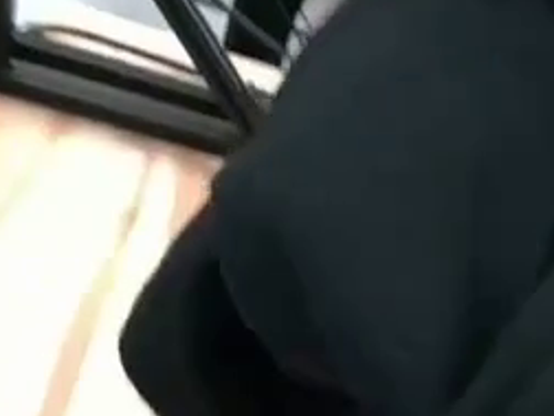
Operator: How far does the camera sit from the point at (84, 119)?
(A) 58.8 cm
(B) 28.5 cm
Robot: A
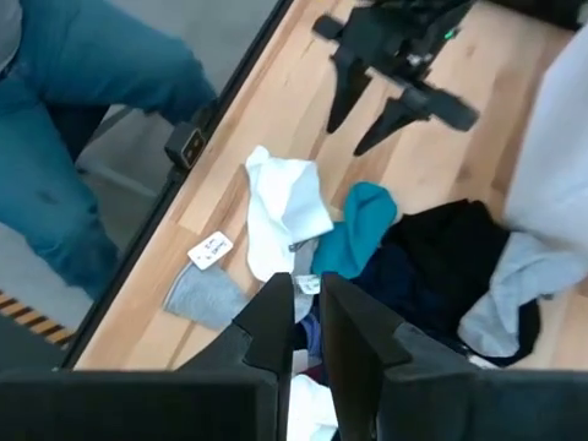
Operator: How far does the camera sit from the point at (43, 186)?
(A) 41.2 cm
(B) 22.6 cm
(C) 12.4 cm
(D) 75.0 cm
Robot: D
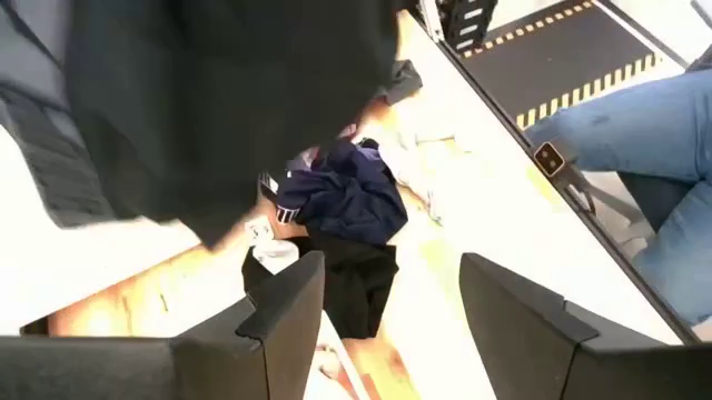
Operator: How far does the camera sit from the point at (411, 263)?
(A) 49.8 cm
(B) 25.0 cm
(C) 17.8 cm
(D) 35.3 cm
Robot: A
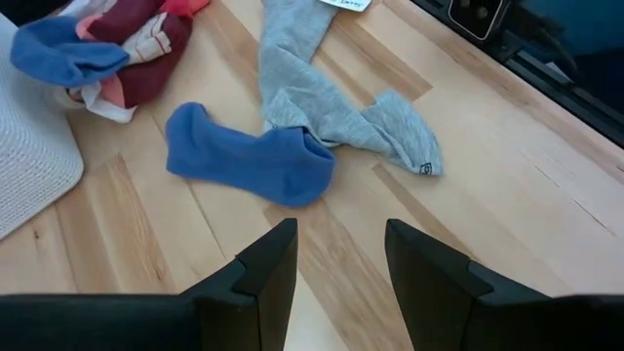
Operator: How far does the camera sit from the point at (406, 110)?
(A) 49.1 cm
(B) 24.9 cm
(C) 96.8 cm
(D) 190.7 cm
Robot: B
